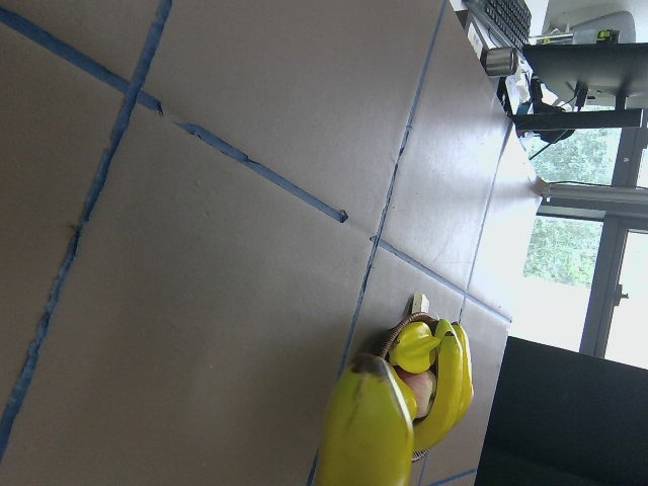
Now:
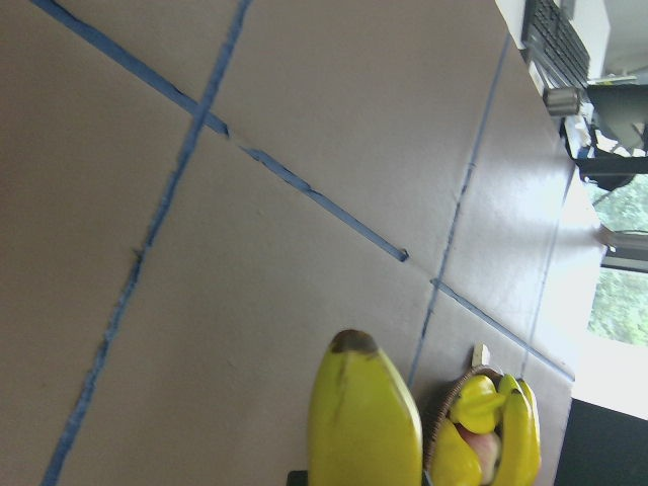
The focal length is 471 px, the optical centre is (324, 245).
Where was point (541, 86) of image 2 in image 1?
[479, 47]
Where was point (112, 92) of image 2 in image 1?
[41, 76]
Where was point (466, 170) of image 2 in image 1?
[403, 133]
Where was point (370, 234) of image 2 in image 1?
[308, 198]
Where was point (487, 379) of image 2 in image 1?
[424, 324]
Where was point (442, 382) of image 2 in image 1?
[383, 330]
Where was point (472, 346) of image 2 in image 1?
[411, 296]
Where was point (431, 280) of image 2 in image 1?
[371, 238]
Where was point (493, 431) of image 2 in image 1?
[429, 370]
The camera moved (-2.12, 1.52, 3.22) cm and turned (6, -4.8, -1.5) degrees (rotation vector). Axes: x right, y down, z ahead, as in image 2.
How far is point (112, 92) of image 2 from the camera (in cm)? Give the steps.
Match in image 1: (41, 76)
Lens distortion: small
Corrected for the turn = (41, 76) rotated by (-6, 4.8, 1.5) degrees = (103, 130)
Parallax in y = 130 - 92 = 38 px
Pixels from centre = 130 - 245 = -115 px
Depth = (focal length * move down - pixels from centre * move ahead) / parallax = (471 * 1.52 - (-115) * 3.22) / 38 = (715.92 - (-370.3)) / 38 = 1086.22 / 38 = 28.6 cm
